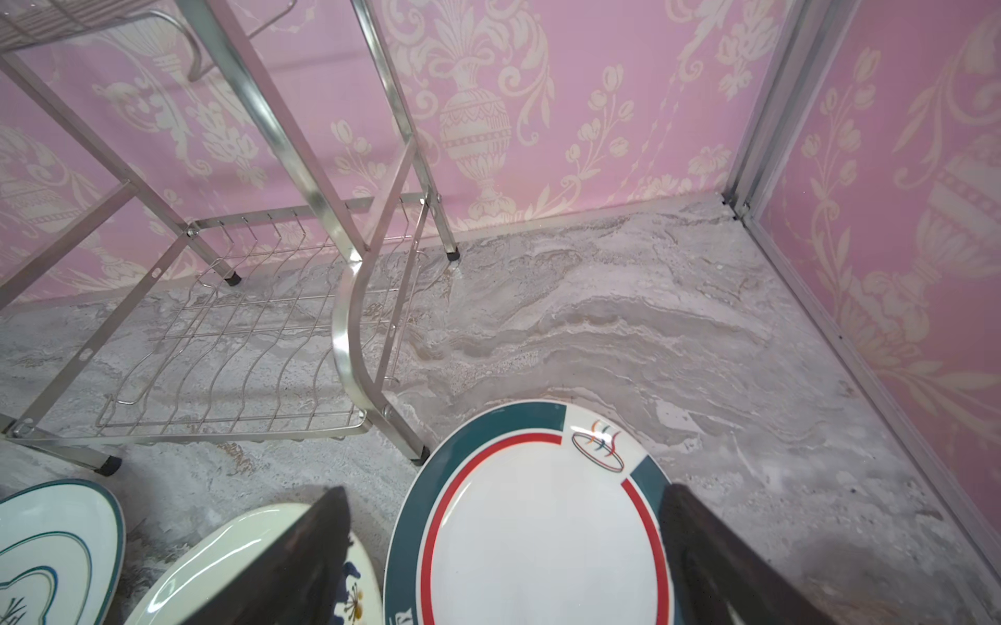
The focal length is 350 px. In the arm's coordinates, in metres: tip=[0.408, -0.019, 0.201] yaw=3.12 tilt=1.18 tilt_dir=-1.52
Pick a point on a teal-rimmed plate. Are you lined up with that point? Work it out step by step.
Teal-rimmed plate: at (541, 540)
Where the gripper would land if lowered vertically: (547, 576)
Gap right in the image ≈ -0.002 m
Gap up in the image ≈ 0.020 m
Image right, in the arm's axes = (cos(yaw), sin(yaw)) = (cos(3.12), sin(3.12)) = (-1.000, 0.022)
Image up, in the arm's axes = (-sin(yaw), cos(yaw)) = (-0.022, -1.000)
Move = gap right × image right + gap up × image up = -0.002 × (-1.000, 0.022) + 0.020 × (-0.022, -1.000) = (0.002, -0.020) m
Target = tip + move = (0.408, -0.019) + (0.002, -0.020) = (0.410, -0.039) m
Distance to move = √(0.002² + (-0.020)²) = 0.02010 m
Lined up (within 0.02 m)? 0.02010 ≥ 0.02, so no
